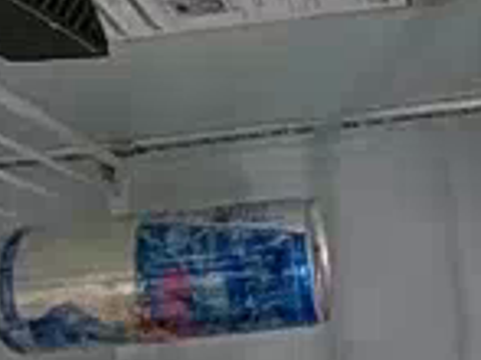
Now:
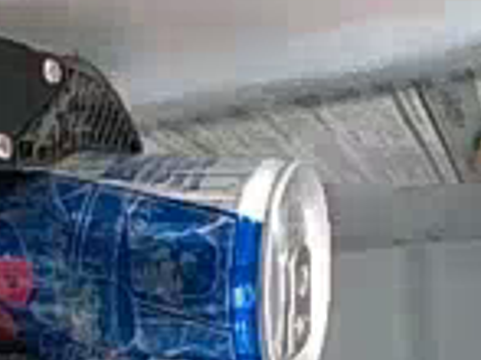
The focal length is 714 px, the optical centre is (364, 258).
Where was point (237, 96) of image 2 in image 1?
out of view
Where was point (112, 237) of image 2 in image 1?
moved
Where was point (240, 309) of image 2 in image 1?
moved
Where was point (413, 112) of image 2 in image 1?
out of view
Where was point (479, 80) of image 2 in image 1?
out of view
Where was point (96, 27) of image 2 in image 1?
out of view
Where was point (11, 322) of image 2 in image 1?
out of view
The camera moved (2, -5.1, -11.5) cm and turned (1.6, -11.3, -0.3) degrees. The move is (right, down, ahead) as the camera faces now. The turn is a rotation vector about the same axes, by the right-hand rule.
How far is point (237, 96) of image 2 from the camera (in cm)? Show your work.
Match in image 1: out of view, so can't triangulate
Depth by eye ≈ 25.8 cm
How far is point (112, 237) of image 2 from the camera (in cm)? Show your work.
Match in image 1: it moved, so can't triangulate
Depth by eye ≈ 13.3 cm
